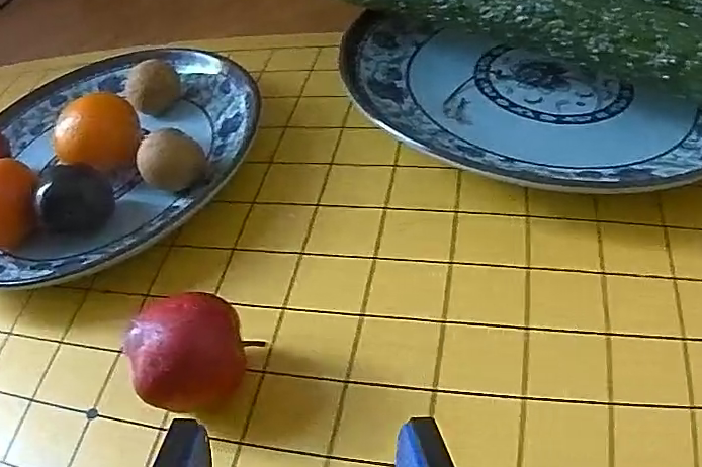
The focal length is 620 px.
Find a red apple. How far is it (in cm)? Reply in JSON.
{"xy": [184, 343], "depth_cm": 14.7}
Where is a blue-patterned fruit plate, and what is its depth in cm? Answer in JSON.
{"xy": [217, 109], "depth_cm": 25.2}
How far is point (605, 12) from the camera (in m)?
0.19
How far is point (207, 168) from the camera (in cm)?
22.4
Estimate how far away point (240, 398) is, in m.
0.17
